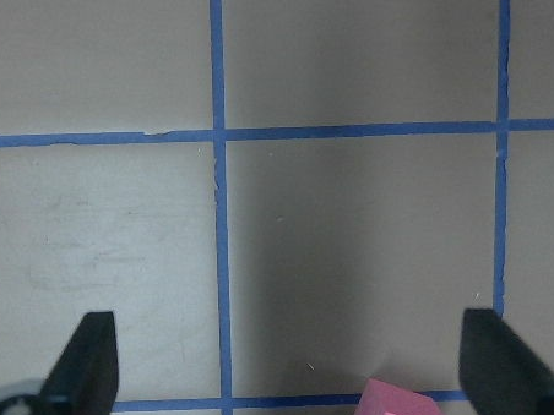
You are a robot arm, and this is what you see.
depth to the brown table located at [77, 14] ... 45.4 cm.
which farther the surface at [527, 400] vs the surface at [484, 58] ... The surface at [484, 58].
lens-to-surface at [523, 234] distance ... 50.4 cm.
